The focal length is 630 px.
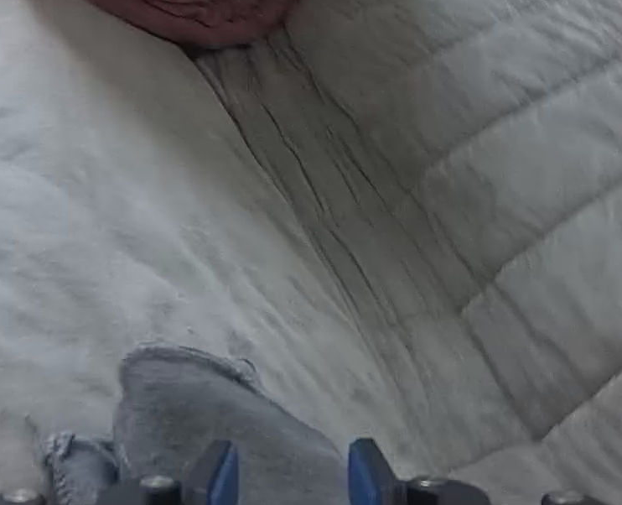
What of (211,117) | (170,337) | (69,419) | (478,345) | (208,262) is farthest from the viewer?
(211,117)

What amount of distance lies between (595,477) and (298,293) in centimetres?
28.8

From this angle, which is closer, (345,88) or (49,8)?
(49,8)

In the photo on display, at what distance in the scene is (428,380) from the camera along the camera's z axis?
508 millimetres

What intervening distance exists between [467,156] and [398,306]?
7.27 inches

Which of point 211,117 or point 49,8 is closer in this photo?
point 49,8

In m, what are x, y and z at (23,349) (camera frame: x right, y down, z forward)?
(-0.127, 0.041, 0.255)

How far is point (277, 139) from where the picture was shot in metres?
0.743

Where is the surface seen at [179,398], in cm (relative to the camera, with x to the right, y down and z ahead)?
(-4.8, 5.3, 22.1)

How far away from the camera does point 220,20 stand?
864mm

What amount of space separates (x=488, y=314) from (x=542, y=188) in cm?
13.8

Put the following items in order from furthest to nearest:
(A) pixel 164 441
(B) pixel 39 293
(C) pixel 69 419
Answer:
(B) pixel 39 293 → (C) pixel 69 419 → (A) pixel 164 441

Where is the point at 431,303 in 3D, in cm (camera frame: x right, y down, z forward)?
(11.3, 4.7, 58.0)

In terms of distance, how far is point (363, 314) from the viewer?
0.552 meters

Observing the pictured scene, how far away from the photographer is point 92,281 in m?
0.329

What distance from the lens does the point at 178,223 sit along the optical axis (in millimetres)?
456

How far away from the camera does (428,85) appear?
27.76 inches

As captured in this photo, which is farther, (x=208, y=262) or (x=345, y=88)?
(x=345, y=88)

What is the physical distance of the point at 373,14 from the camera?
0.809 m

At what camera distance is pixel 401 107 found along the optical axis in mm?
705

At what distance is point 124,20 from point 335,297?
0.490 metres

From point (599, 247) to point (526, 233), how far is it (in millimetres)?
73

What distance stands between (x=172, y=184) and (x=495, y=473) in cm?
34.5
